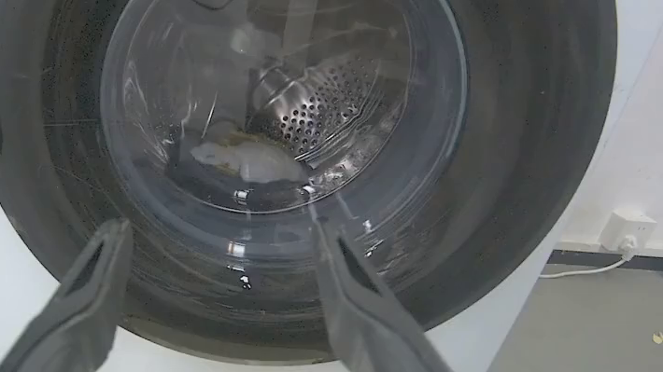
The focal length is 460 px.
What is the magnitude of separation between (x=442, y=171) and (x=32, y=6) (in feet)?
1.174

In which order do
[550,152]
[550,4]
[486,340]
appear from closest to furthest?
[550,4], [550,152], [486,340]

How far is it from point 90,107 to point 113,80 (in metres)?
0.031

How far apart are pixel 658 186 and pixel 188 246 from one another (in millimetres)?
1227

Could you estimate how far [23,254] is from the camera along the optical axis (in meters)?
0.393

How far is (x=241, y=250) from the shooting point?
0.450m

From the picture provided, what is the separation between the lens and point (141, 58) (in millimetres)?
368

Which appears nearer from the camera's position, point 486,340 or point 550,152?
point 550,152

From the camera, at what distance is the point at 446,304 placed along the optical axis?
17.53 inches

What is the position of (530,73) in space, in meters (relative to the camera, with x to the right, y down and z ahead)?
(0.146, -0.084, 0.384)

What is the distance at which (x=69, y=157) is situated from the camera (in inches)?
13.70

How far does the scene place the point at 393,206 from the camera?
460mm

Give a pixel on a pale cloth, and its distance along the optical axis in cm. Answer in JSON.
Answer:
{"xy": [245, 160], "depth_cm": 45.1}

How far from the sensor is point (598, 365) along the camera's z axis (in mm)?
972

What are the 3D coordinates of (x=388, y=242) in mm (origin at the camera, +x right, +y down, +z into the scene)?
(50, 54, 444)

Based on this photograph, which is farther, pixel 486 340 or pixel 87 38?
pixel 486 340

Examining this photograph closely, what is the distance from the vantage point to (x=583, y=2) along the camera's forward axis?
1.152 feet

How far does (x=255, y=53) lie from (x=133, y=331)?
0.947 feet
